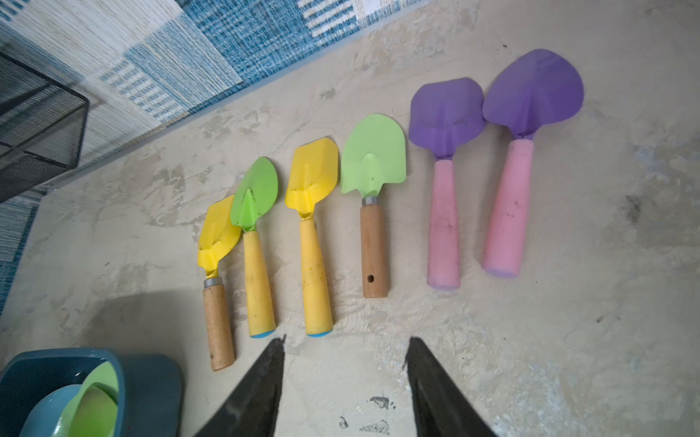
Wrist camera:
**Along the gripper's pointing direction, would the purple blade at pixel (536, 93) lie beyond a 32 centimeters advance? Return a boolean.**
false

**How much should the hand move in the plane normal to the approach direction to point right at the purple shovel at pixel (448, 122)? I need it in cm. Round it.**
9 right / 6 up

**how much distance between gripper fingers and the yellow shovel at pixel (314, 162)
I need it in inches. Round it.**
8

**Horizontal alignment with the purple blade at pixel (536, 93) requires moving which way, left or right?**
right

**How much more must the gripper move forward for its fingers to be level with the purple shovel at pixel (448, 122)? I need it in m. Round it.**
0.17

